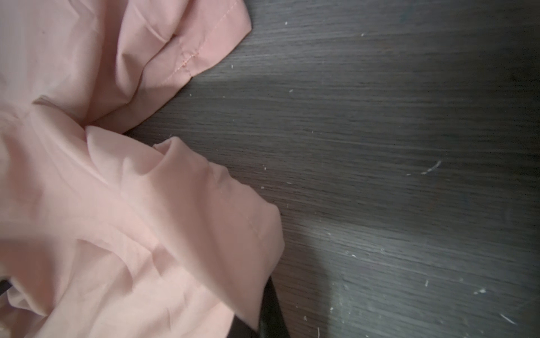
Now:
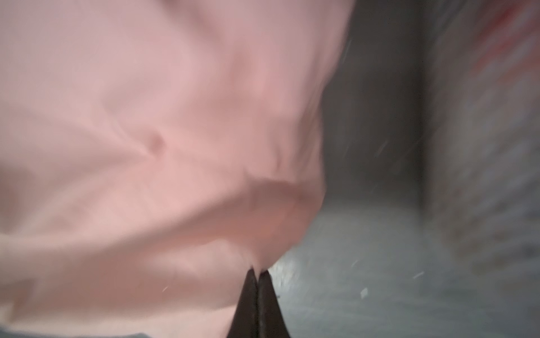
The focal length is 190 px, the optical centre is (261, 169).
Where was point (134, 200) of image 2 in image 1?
[187, 312]
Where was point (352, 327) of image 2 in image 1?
out of view
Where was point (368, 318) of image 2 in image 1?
out of view
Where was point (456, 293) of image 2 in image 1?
out of view
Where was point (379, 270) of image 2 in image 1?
out of view
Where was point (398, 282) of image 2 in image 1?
out of view
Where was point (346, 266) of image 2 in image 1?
out of view
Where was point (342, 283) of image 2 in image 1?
out of view
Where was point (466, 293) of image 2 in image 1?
out of view
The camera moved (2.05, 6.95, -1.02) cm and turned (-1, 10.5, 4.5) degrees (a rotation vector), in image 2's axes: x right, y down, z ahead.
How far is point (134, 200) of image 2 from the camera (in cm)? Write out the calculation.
Match in image 1: (187, 312)
Lens distortion: small, but non-square pixels can throw off triangulation
Depth ≈ 12.4 cm
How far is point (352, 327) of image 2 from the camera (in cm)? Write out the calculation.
Match in image 1: out of view, so can't triangulate
Depth ≈ 15.3 cm
